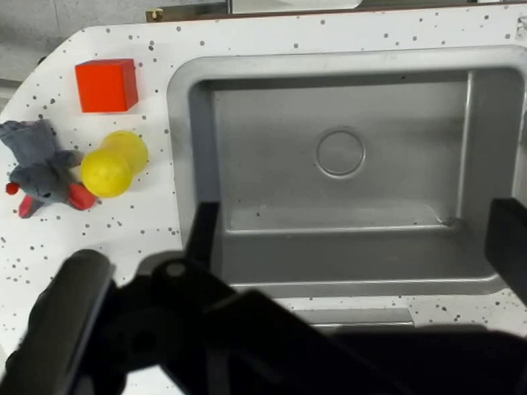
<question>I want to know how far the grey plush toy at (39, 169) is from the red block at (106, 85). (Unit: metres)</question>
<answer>About 0.076 metres, straight-line.</answer>
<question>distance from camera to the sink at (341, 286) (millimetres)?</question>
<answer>Approximately 376 millimetres.</answer>
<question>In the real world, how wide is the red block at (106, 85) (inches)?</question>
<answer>Something like 1.4 inches.</answer>
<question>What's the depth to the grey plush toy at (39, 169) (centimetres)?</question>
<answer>32.4 centimetres from the camera.</answer>
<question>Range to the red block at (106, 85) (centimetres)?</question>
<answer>The depth is 30.5 centimetres.</answer>
